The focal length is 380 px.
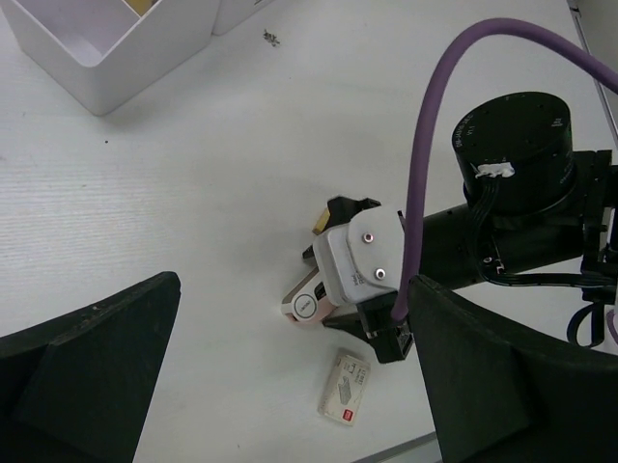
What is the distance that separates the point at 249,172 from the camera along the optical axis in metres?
0.364

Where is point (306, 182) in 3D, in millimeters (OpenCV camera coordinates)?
(1, -55, 386)

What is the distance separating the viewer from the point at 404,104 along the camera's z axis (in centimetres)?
46.5

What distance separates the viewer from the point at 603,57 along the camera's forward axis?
741 mm

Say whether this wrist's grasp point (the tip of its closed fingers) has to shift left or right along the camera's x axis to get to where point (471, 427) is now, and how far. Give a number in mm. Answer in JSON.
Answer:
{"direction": "right", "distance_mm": 47}

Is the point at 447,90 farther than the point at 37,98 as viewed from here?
Yes

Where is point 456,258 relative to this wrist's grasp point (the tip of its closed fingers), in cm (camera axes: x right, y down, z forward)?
(10.4, -0.3, 9.7)

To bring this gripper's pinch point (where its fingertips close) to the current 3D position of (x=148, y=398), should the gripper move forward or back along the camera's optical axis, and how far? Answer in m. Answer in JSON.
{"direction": "back", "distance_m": 0.027}

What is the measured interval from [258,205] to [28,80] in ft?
0.705

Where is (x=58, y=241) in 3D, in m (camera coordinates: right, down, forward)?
(-0.191, 0.003, 0.289)

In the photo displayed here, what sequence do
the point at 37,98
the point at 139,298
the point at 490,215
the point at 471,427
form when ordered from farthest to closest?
the point at 37,98, the point at 490,215, the point at 139,298, the point at 471,427

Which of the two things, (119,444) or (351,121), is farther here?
(351,121)

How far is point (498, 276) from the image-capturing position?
0.793 feet

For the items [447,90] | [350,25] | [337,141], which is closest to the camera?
[337,141]

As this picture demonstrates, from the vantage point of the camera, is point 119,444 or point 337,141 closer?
point 119,444

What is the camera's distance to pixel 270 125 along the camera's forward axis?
0.385m

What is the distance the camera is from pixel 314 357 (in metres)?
0.346

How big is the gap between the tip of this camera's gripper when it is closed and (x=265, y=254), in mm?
204

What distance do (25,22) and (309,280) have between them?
11.30 inches

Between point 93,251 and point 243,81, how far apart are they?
21.9 centimetres

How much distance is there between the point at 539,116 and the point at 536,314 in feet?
1.181

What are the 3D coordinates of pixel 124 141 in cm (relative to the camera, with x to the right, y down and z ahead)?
(-15.7, -8.3, 32.5)

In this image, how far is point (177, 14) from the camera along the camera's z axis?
28.8 centimetres

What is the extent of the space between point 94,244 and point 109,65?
136 mm

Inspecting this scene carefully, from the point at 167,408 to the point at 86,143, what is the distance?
22.6cm

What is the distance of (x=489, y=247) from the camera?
0.776 ft

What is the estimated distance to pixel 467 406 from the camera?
0.095m
